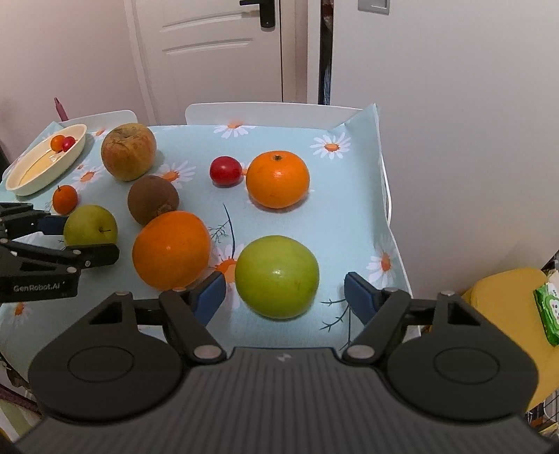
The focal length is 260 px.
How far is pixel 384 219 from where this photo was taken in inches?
7.38

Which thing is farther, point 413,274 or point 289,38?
point 289,38

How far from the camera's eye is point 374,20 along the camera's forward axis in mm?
277

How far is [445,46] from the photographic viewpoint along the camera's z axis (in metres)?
0.27

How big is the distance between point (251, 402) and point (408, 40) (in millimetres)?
424

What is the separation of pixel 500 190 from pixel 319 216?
0.49 m

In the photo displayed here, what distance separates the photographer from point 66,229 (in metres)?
0.17

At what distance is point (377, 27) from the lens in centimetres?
28.4

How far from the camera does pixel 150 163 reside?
282 mm

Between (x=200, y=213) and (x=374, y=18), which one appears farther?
(x=374, y=18)

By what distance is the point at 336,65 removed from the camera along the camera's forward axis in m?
0.34

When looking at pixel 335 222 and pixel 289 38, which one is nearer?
pixel 335 222

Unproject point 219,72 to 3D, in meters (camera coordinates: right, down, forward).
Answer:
(-0.305, -0.692, 1.113)

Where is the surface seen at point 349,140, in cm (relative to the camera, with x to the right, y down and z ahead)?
(8.2, -9.1, 30.6)

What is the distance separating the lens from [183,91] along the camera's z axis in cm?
121.2

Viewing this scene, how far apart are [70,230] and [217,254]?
13.2cm

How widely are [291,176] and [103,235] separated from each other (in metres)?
0.17

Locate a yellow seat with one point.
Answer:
(503,293)
